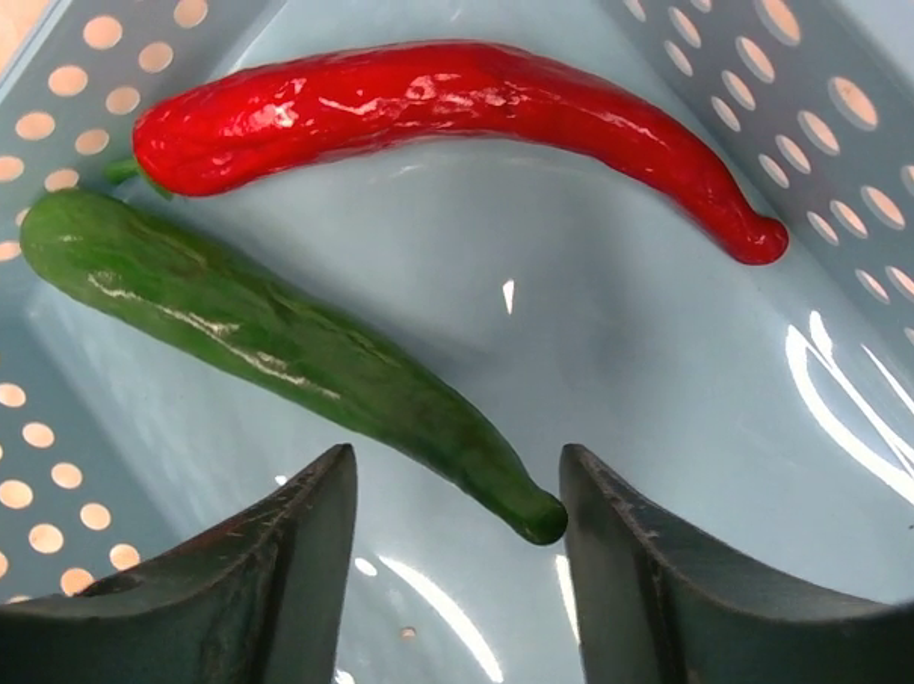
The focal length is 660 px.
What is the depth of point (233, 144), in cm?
15.4
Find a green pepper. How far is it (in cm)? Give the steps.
Position in the image: (162, 278)
Endpoints: (283, 396), (330, 307)
Span in pixels = √((330 - 283)² + (396 - 307)²) = 101 px
Actual span ≈ 2.6 cm
Depth = focal length · actual span / span in pixels = 660 · 2.6 / 101 = 17.0 cm
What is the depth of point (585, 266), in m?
0.16
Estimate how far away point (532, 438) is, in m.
0.17
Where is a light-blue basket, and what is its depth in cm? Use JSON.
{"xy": [869, 385], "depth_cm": 14.8}
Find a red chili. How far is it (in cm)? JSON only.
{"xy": [318, 109], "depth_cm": 14.4}
